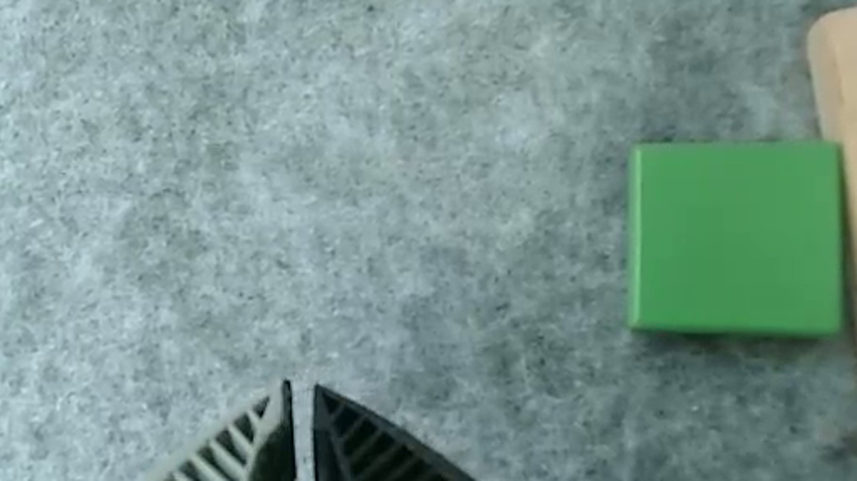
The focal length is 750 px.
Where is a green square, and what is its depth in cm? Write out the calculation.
Position in the image: (738, 237)
Edge pixels: (737, 143), (737, 332)
Apparent size = 332 - 143 = 189 px
True size ~ 3.3 cm
Distance = focal length * true size / apparent size = 750 * 3.3 / 189 = 13.1 cm
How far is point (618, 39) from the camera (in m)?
0.144
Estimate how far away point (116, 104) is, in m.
0.165
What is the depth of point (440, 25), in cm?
15.2
